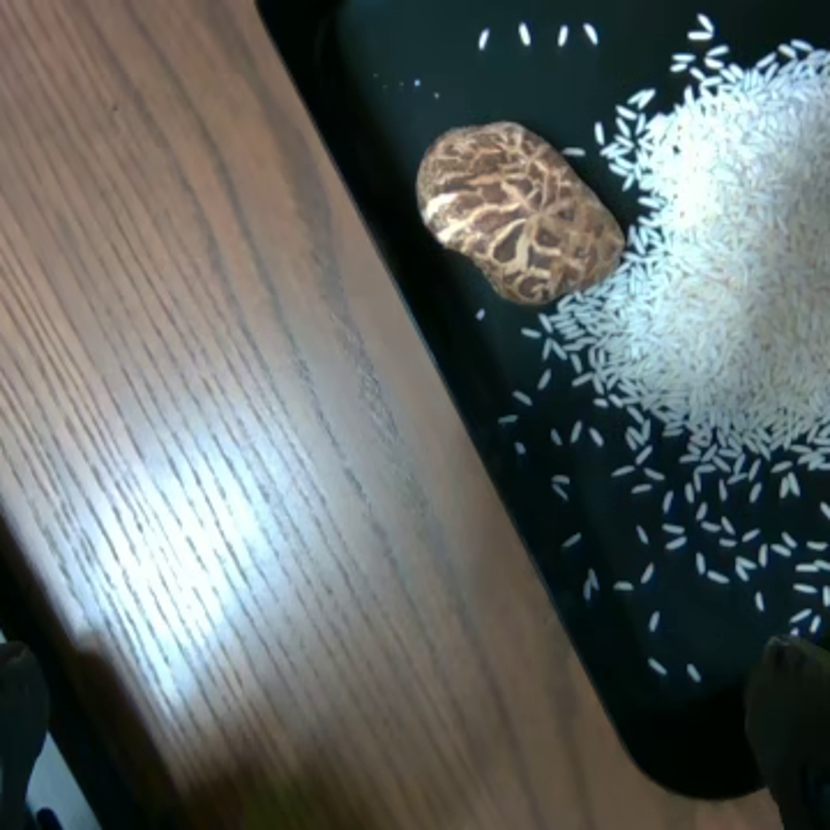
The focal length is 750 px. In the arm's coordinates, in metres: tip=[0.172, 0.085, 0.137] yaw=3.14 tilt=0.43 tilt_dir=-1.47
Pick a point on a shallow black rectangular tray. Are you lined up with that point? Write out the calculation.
Shallow black rectangular tray: pixel (395, 72)
Spot straight below the gripper: (414, 503)
Error right in the picture ≈ -0.008 m
Error up in the picture ≈ 0.138 m
Picture right, in the arm's axes = (cos(yaw), sin(yaw)) = (cos(3.14), sin(3.14)) = (-1.000, 0.002)
Picture up, in the arm's axes = (-sin(yaw), cos(yaw)) = (-0.002, -1.000)
Move = error right × picture right + error up × picture up = -0.008 × (-1.000, 0.002) + 0.138 × (-0.002, -1.000) = (0.008, -0.138) m
New position = tip + move = (0.172, 0.085) + (0.008, -0.138) = (0.180, -0.053) m
Length of the move = √(0.008² + (-0.138)²) = 0.138 m
Lined up (within 0.02 m)? 0.138 ≥ 0.02, so no
